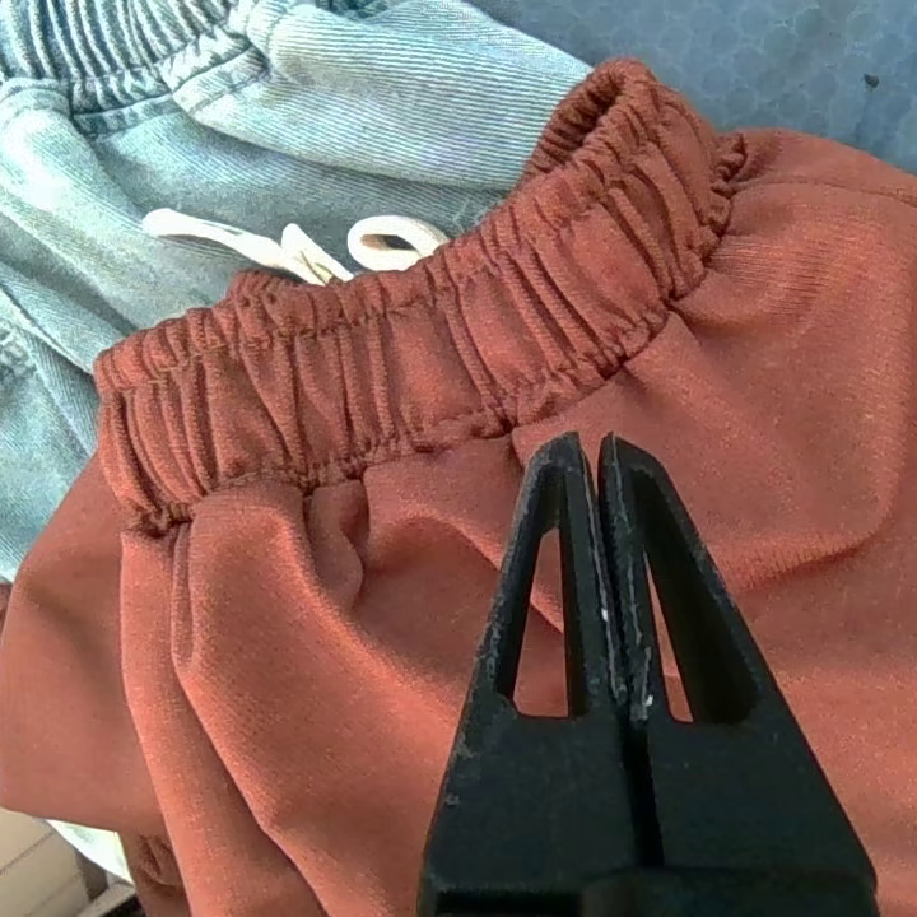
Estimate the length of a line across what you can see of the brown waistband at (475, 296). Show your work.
Real size ≈ 14.3 cm
Edges: (123, 500), (740, 145)
Size in the image = √((740 − 123)² + (500 − 145)²) = 712 px
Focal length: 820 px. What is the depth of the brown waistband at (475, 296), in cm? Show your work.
Distance from the camera = focal length × real size ÷ size in the image = 820 × 14.3 ÷ 712 = 16.5 cm
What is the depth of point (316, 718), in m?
0.156
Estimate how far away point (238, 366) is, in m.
0.151
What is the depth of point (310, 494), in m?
0.155
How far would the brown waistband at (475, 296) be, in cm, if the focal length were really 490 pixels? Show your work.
Distance from the camera = focal length × real size ÷ size in the image = 490 × 14.3 ÷ 712 = 9.8 cm
